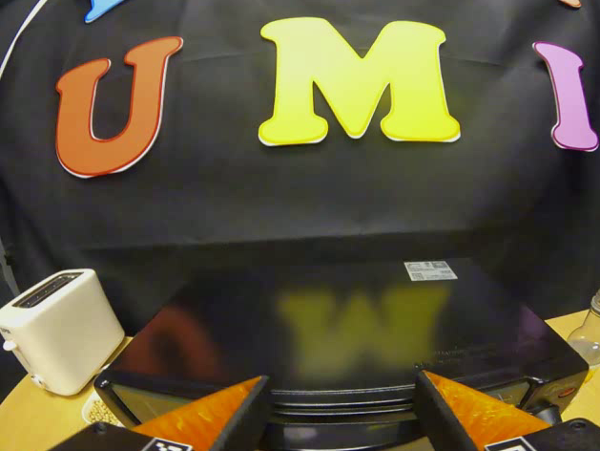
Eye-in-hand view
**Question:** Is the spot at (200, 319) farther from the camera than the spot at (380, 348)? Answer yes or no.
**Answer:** Yes

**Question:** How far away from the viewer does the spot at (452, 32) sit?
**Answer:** About 41.3 cm

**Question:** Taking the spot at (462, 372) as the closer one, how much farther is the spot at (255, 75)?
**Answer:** About 32.1 cm

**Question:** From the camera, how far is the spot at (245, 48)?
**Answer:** About 44.1 cm

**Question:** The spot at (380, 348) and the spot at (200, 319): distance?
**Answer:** About 13.6 cm

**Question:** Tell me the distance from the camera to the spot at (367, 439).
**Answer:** About 11.7 cm

